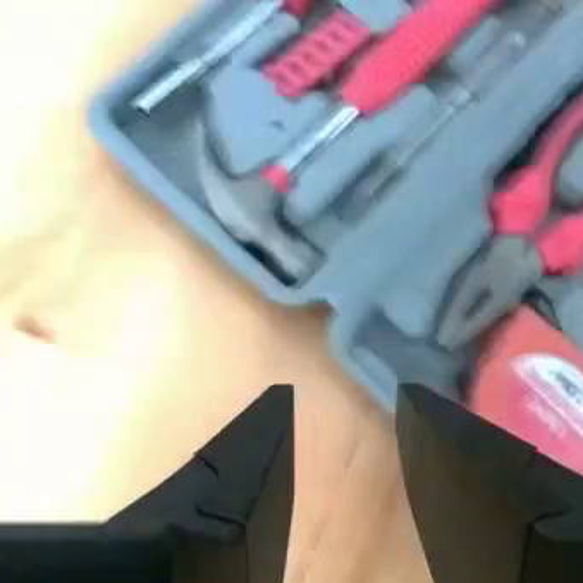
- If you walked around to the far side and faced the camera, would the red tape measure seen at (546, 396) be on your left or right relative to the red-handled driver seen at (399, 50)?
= left
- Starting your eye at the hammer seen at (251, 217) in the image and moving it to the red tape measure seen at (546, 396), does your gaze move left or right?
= right
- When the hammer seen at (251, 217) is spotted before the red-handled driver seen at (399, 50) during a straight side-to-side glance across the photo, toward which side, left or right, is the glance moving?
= right
